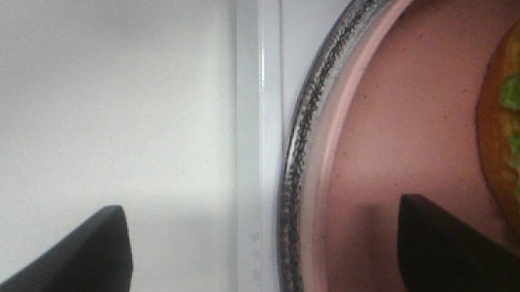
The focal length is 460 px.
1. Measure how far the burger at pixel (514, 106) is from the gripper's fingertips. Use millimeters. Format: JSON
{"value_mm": 87}
